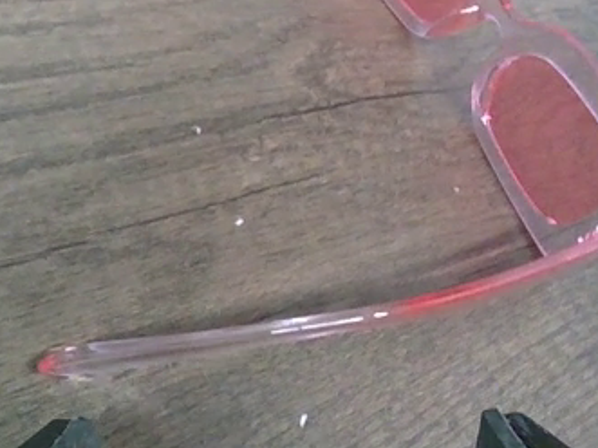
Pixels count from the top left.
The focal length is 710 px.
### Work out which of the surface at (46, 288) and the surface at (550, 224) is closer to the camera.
surface at (46, 288)

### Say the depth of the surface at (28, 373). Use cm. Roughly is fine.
14

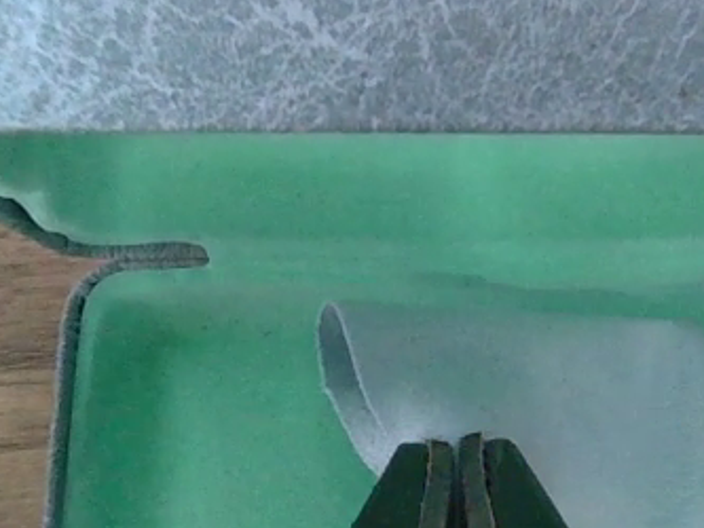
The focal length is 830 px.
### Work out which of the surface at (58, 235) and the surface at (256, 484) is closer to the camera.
surface at (58, 235)

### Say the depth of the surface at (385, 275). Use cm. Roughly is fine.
13

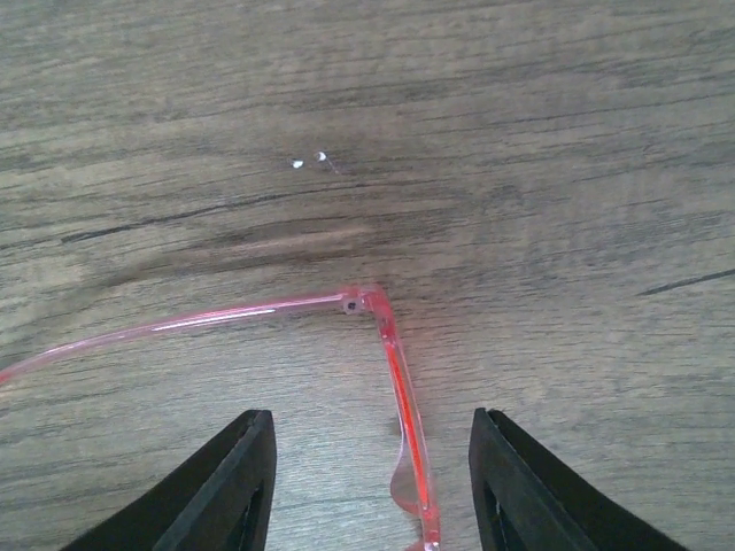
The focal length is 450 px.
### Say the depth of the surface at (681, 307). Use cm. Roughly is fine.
14

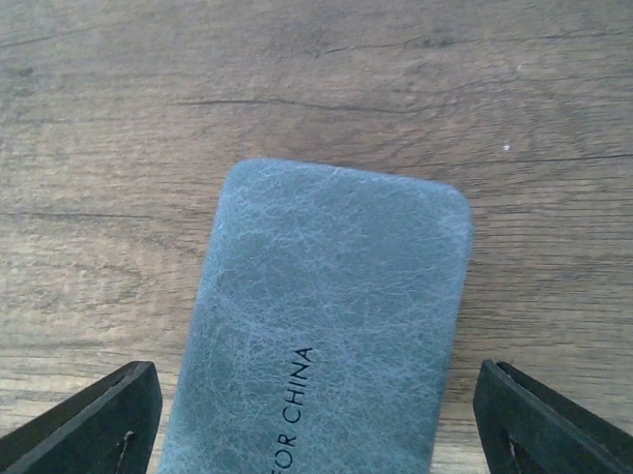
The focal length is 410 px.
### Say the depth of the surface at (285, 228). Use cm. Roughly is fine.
10

